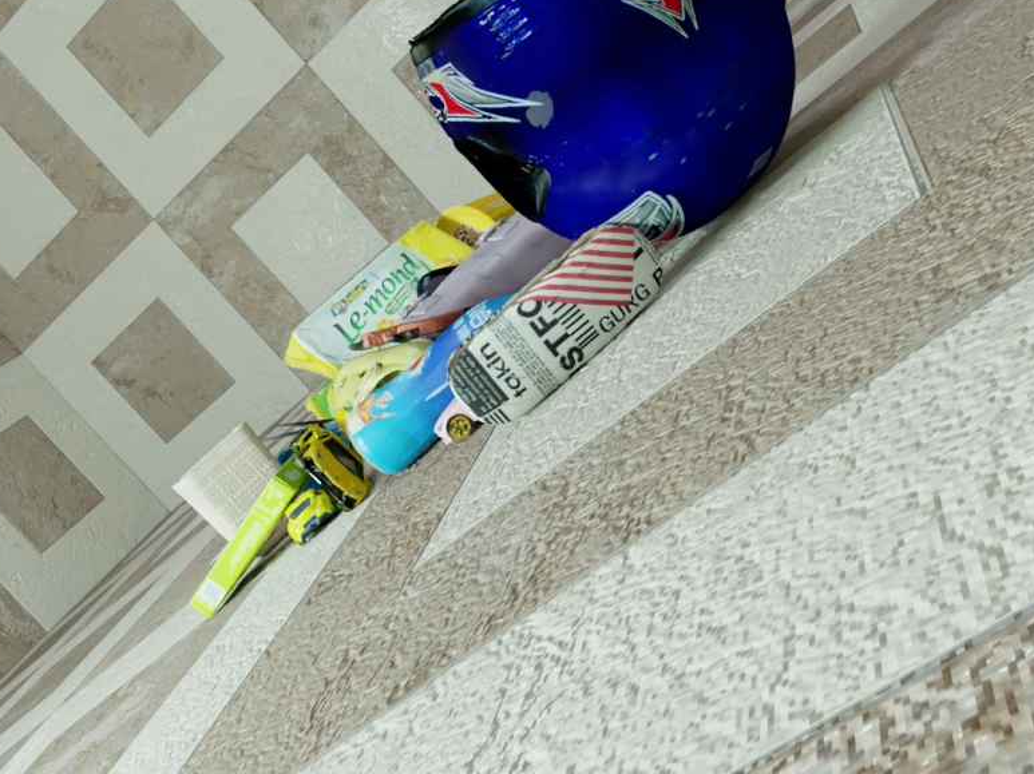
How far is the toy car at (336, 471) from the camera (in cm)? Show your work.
Endpoints: (301, 431), (366, 497)
True span ≈ 8.1 cm
Apparent span = √((366 - 301)² + (497 - 431)²) = 93 px
Focal length ≈ 1230 px
Distance from the camera = focal length · true span / apparent span = 1230 · 8.1 / 93 = 107.1 cm
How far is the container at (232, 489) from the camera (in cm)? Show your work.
Endpoints: (197, 513), (265, 445)
True span ≈ 9.7 cm
Apparent span = √((265 - 197)² + (513 - 445)²) = 96 px
Distance from the camera = focal length · true span / apparent span = 1230 · 9.7 / 96 = 124.3 cm
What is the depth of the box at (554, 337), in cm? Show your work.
Endpoints: (464, 405), (649, 241)
True span ≈ 16.6 cm
Apparent span = √((649 - 464)² + (405 - 241)²) = 247 px
Distance from the camera = focal length · true span / apparent span = 1230 · 16.6 / 247 = 82.7 cm
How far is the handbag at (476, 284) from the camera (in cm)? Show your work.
Endpoints: (371, 347), (528, 218)
True span ≈ 19.8 cm
Apparent span = √((528 - 371)² + (347 - 218)²) = 203 px
Distance from the camera = focal length · true span / apparent span = 1230 · 19.8 / 203 = 120.0 cm
